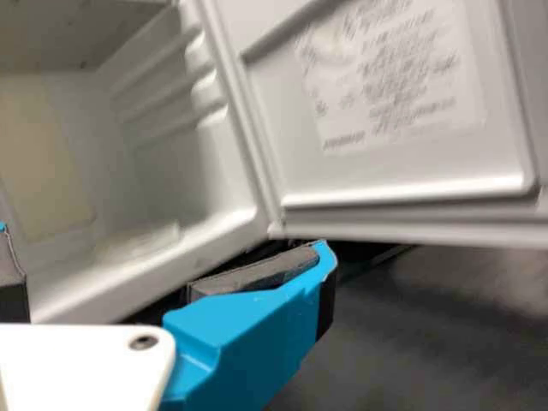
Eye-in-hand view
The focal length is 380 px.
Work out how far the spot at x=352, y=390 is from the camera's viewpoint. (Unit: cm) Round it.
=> 25
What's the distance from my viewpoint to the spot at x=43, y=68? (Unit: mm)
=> 584
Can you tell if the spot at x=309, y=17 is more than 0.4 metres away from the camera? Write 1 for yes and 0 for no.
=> 0
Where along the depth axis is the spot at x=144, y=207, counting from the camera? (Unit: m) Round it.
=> 0.69
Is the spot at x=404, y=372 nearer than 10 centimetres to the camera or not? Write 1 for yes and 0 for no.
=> 0
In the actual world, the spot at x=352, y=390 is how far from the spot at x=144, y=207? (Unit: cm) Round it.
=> 53
